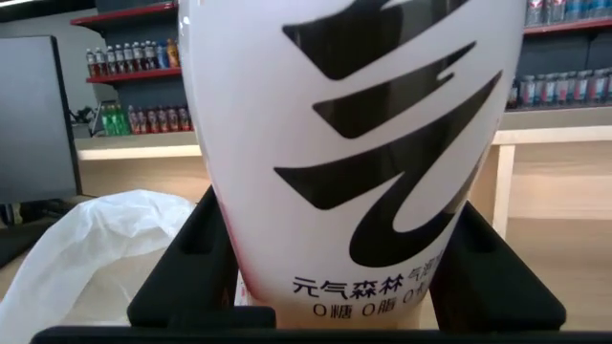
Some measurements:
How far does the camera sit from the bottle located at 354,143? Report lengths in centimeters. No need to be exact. ~5 cm
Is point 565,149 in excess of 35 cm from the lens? yep
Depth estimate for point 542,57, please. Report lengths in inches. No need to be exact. ~63 in
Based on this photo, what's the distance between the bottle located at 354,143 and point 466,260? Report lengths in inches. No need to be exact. ~2 in
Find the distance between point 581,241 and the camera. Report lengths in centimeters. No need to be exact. ~45 cm
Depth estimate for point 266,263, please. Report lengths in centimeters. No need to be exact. ~7 cm
